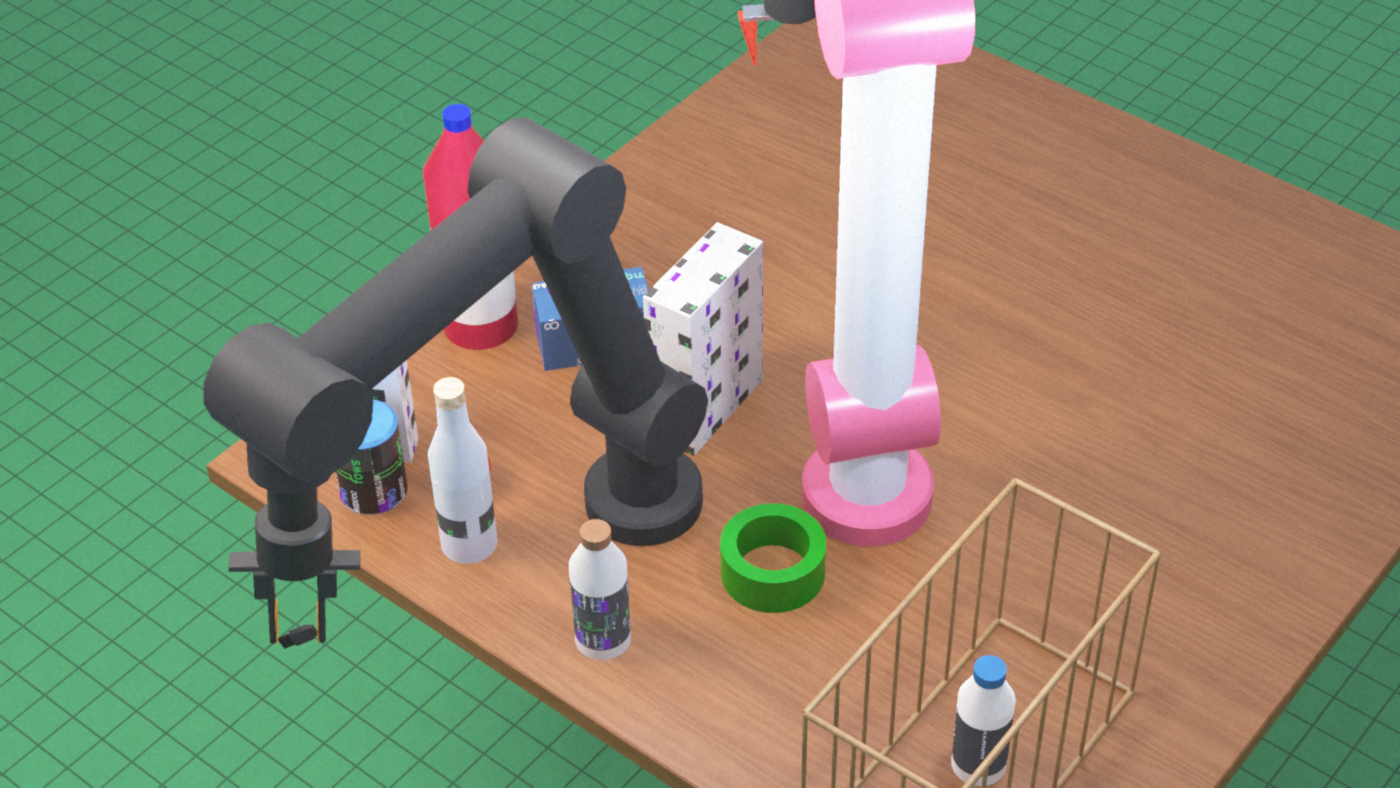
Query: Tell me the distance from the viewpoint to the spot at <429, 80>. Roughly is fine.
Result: 13 feet
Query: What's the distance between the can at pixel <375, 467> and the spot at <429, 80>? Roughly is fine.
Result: 6 feet
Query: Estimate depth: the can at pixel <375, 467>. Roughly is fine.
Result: 8 feet
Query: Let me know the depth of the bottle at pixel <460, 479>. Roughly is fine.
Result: 8 feet
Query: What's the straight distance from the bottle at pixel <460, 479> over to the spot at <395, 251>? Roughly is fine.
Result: 5 feet
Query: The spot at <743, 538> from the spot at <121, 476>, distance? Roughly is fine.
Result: 4 feet
